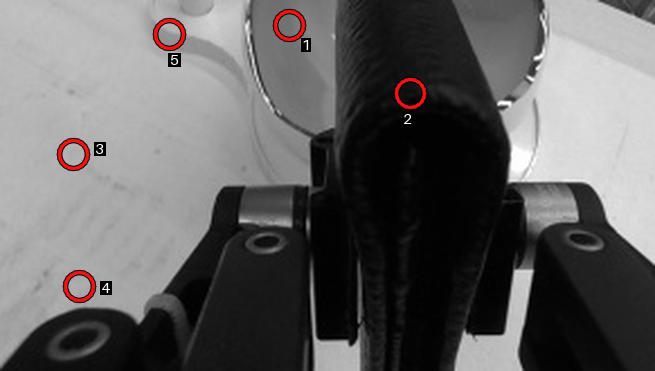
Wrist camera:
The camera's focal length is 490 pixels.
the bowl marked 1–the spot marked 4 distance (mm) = 162
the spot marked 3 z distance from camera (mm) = 280
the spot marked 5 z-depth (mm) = 309
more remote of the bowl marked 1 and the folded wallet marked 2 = bowl
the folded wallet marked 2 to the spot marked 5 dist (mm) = 284
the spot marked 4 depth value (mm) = 245
